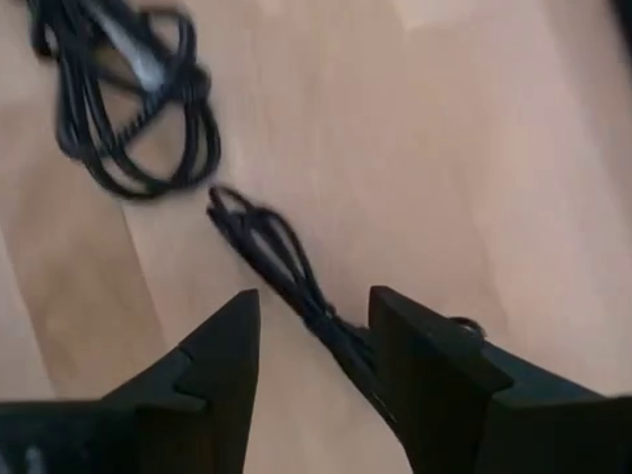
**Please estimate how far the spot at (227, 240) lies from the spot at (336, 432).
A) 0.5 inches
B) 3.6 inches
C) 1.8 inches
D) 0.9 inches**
B

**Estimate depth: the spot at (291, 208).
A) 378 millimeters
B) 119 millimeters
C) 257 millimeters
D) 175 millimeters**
D

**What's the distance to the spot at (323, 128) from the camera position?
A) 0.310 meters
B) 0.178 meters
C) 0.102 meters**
B

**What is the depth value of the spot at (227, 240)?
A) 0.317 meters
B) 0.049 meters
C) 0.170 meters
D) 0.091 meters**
C

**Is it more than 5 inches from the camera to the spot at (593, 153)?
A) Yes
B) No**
A

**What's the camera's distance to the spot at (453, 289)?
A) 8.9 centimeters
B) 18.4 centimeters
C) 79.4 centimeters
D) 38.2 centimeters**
B

